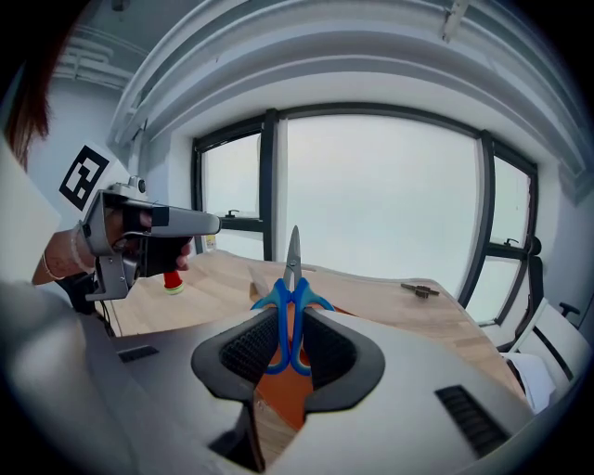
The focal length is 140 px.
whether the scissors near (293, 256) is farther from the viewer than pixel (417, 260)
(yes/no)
no
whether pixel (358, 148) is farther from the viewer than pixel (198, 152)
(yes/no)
no
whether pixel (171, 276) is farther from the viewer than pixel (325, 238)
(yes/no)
no
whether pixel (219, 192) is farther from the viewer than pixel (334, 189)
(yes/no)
yes
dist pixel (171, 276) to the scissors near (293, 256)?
~51.0 cm
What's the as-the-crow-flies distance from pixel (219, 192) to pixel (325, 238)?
~103.1 cm
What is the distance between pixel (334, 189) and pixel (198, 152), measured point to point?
~134.3 cm
